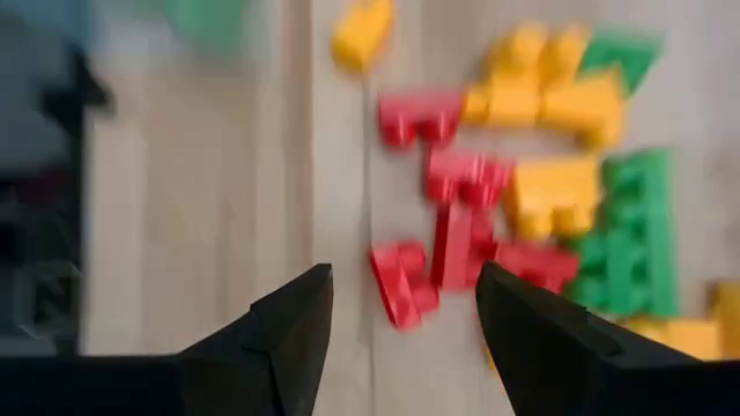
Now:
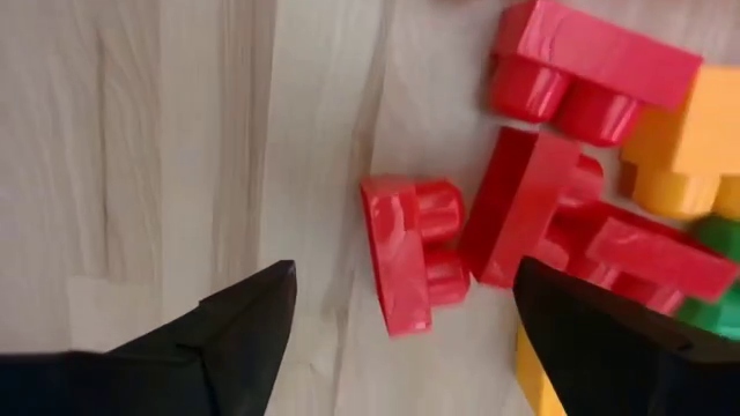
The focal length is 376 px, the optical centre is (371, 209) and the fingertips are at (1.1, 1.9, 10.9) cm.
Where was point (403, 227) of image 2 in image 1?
[395, 267]
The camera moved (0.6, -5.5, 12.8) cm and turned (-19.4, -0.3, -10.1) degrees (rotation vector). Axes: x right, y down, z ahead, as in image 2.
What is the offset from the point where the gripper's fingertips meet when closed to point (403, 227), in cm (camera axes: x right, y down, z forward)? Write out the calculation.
In image 1: (395, 267)
Lens distortion: small
With the camera's turn undone = (395, 267) rotated by (19.4, 0.3, 10.1) degrees = (398, 143)
Shift in y = 143 - 227 = -84 px
Pixels from centre = 143 - 209 = -66 px
Depth = (focal length × move down - pixels from centre × move ahead) / shift = (376 × (-5.5) - (-66) × 12.8) / (-84) = (-2068 - (-844.8)) / (-84) = -1223.2 / (-84) = 14.6 cm
Right of the camera = (x - centre x) × depth / focal length = (403 - 371) × 14.6 / 376 = 1.2 cm
Down from the camera = (y - centre y) × depth / focal length = (227 - 209) × 14.6 / 376 = 0.7 cm
From the fingertips = (right, down, depth) - fingertips = (1.2, 0.7, 14.6) - (1.1, 1.9, 10.9) = (0.1, -1.2, 3.7) cm
Between the fingers? no
